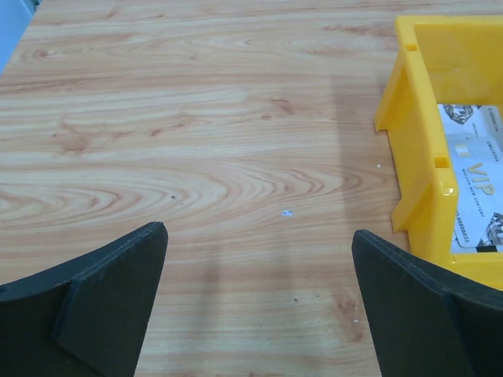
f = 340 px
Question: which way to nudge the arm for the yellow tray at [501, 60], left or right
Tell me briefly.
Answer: With the gripper as reference, the yellow tray at [501, 60] sits to the right.

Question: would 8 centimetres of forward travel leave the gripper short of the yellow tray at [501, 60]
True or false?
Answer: true

